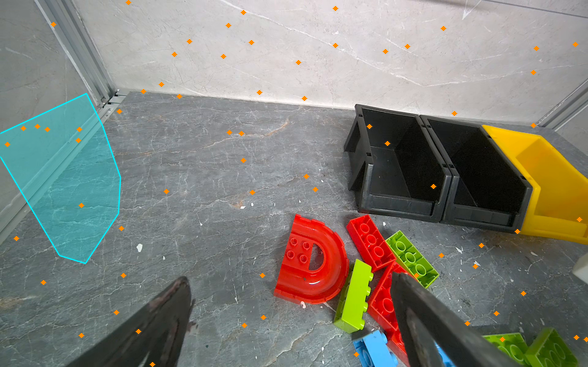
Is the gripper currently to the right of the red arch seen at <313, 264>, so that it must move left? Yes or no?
no
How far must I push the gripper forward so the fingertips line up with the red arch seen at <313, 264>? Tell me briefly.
12.3 centimeters ahead.
